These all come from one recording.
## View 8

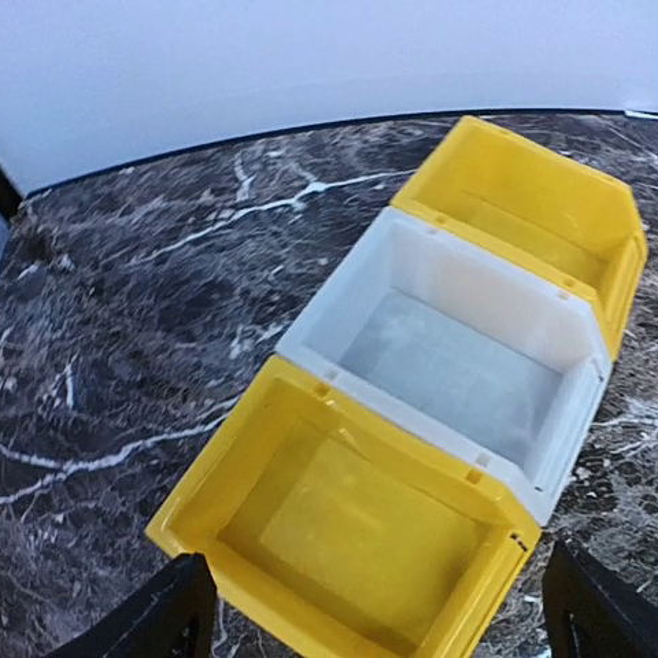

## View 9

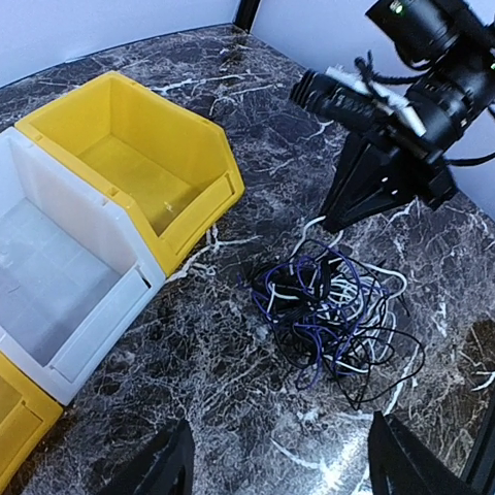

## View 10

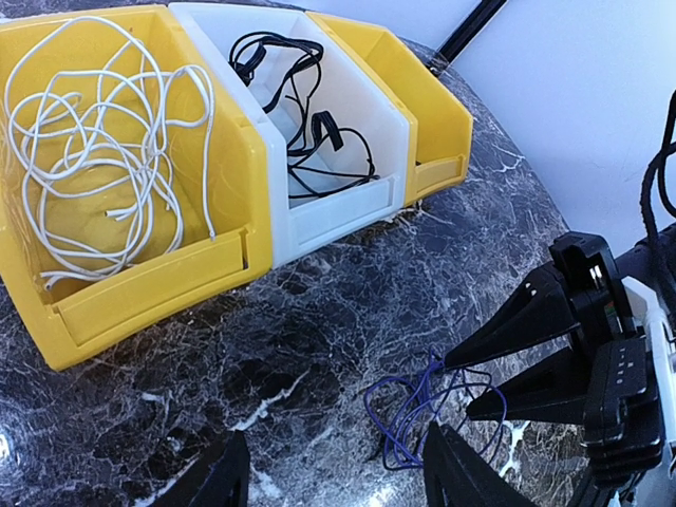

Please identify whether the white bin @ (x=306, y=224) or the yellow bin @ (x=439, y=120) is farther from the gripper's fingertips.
yellow bin
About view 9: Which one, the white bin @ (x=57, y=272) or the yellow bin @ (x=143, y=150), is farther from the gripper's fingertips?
yellow bin
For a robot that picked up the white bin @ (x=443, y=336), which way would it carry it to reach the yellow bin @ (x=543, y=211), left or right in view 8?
right
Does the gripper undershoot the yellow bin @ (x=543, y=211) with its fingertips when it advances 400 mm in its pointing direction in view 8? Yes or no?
no
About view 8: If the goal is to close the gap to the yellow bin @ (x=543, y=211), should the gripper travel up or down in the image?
up
